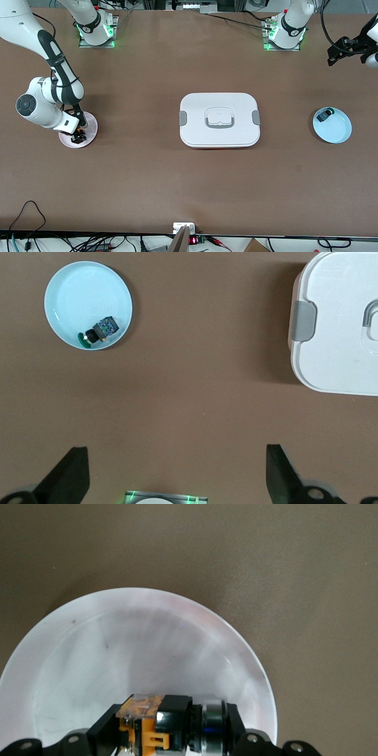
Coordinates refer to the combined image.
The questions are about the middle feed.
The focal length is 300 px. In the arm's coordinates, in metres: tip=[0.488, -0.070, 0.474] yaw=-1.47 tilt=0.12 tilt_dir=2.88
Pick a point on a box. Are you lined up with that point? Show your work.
Box: at (371, 322)
Spot straight below the gripper: (203, 321)
Gap right in the image: about 0.271 m
Gap up in the image: about 0.017 m
Image right, in the arm's axes = (cos(yaw), sin(yaw)) = (cos(-1.47), sin(-1.47)) = (0.101, -0.995)
Image up, in the arm's axes = (-sin(yaw), cos(yaw)) = (0.995, 0.101)
Move = gap right * image right + gap up * image up = 0.271 * (0.101, -0.995) + 0.017 * (0.995, 0.101) = (0.044, -0.268) m
New position = tip + move = (0.488, -0.070) + (0.044, -0.268) = (0.532, -0.338) m
Distance to move = sqrt(0.044^2 + (-0.268)^2) = 0.272 m
Lined up (within 0.02 m)? 0.272 >= 0.02, so no
